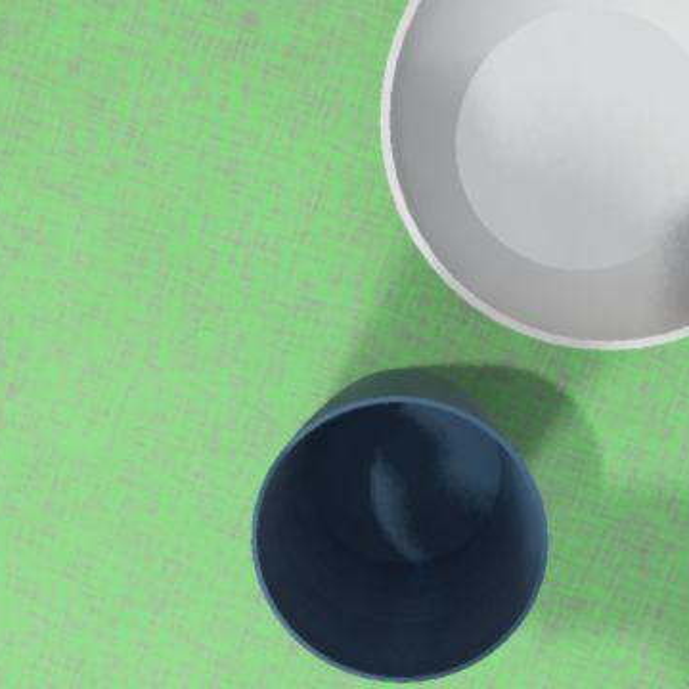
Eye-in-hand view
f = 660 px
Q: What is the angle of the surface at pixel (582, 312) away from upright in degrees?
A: 32°.
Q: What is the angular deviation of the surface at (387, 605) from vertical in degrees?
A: 2°.
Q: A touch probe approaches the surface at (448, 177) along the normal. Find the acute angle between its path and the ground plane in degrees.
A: 37°.
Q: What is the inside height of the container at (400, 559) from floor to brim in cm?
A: 6.7cm.
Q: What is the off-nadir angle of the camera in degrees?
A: 9°.
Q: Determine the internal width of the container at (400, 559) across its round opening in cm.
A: 7.6cm.
